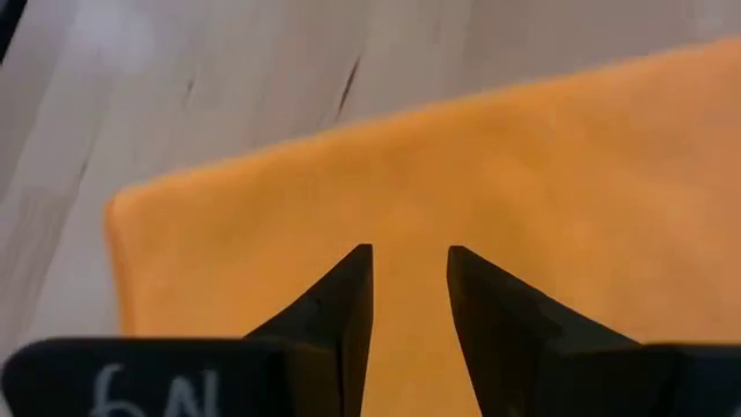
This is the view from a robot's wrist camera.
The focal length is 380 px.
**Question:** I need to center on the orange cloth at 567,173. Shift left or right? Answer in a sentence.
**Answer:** Relative to the end effector, the orange cloth at 567,173 falls on the right.

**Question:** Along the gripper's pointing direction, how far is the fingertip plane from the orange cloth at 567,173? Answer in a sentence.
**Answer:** Depth-wise, along the approach, the orange cloth at 567,173 lies in front of the fingers by 52 mm.

